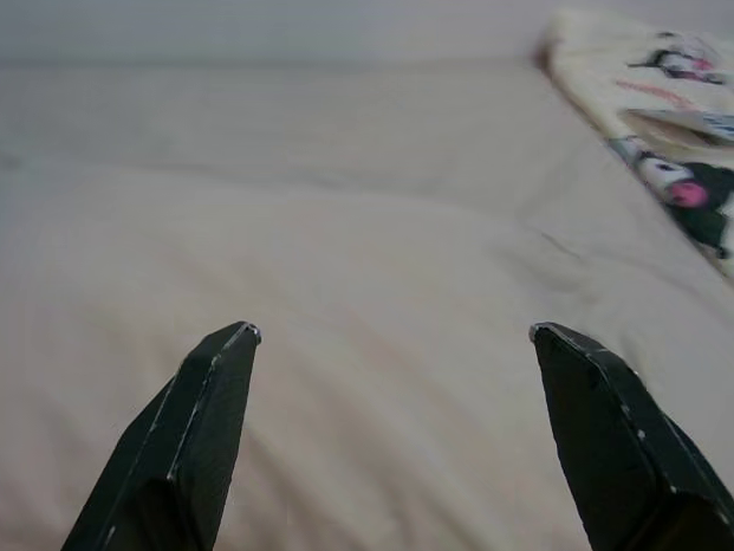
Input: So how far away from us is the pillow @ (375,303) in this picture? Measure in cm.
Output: 33.7 centimeters
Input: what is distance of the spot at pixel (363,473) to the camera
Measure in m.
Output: 0.279 meters
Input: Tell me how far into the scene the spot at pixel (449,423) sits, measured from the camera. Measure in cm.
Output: 29.5 centimeters
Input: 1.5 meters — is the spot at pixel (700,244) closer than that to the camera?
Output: Yes
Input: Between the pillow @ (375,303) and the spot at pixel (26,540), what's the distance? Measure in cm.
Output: 23.1 centimeters
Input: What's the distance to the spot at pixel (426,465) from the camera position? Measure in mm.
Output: 283 millimeters
